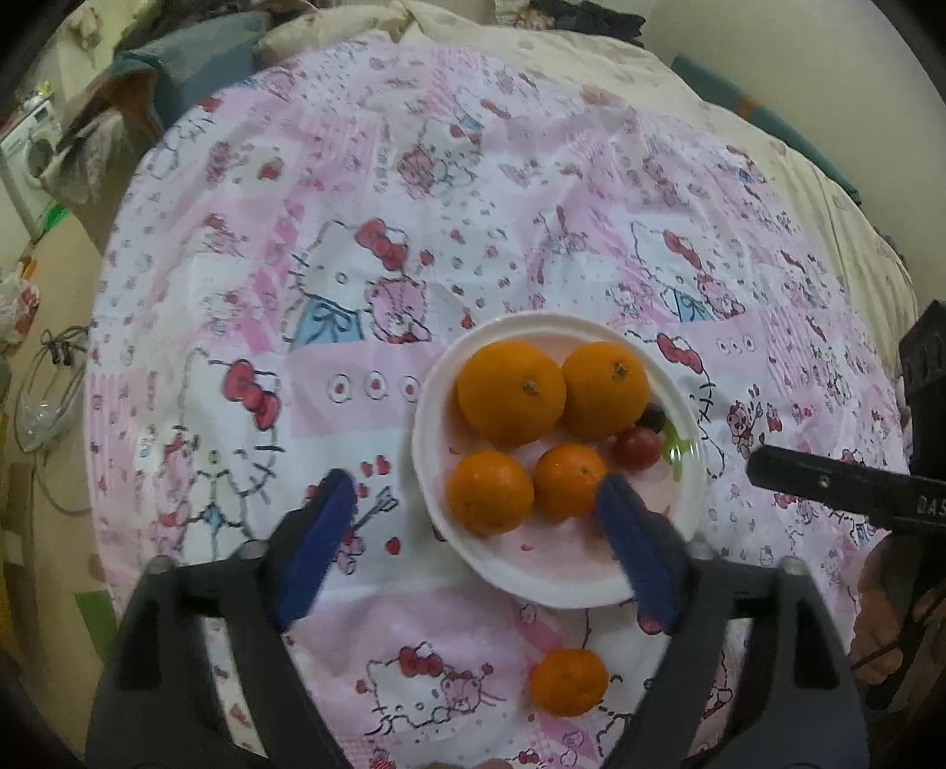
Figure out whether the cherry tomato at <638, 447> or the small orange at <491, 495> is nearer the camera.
The small orange
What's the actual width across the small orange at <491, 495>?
Approx. 43 millimetres
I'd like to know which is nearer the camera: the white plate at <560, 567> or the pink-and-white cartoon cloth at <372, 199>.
The white plate
